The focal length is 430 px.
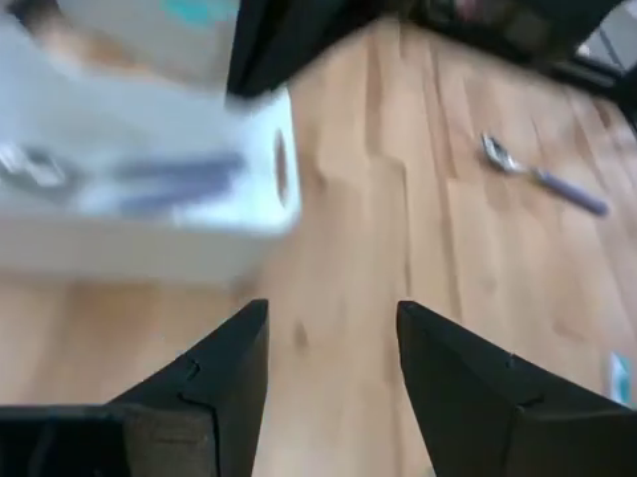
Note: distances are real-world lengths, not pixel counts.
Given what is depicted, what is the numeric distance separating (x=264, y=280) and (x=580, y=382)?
258mm

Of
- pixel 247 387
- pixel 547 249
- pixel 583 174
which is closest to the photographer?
pixel 247 387

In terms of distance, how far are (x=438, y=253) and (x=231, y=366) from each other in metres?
0.320

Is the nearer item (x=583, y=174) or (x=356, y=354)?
(x=356, y=354)

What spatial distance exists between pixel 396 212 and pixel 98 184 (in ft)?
0.776

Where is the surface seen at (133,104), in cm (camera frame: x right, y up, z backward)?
(-13.0, 9.4, -29.3)

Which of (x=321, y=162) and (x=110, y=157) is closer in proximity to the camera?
(x=110, y=157)

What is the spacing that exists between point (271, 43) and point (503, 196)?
346 millimetres

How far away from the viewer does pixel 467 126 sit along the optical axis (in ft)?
1.615

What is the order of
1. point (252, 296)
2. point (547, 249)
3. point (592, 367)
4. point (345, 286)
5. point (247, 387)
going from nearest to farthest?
1. point (247, 387)
2. point (252, 296)
3. point (345, 286)
4. point (592, 367)
5. point (547, 249)

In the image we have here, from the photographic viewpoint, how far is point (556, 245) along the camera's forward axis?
0.425 meters

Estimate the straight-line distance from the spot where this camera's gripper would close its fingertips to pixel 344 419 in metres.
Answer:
0.178

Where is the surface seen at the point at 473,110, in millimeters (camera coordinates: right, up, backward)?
(181, 151, -515)

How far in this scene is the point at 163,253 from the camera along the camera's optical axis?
0.762 feet

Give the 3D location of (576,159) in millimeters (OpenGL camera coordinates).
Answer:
(309, 95, -530)

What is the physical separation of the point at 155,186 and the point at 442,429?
0.870 feet

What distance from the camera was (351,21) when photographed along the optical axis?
17.2 cm

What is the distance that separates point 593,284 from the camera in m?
0.412

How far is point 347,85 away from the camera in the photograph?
460mm

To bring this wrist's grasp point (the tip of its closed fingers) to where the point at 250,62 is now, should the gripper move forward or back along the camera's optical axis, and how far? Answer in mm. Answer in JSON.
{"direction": "forward", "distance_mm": 58}

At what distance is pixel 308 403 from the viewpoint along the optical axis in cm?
26.0

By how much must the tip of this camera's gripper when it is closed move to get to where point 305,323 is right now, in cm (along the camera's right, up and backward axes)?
(-1.3, -3.8, -18.0)

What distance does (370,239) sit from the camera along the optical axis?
1.153 feet

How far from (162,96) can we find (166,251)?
0.414 feet

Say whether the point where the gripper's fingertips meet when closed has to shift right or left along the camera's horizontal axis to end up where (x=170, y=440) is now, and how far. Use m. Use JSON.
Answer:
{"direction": "left", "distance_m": 0.019}

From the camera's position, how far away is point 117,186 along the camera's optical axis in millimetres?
288

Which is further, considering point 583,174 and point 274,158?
point 583,174
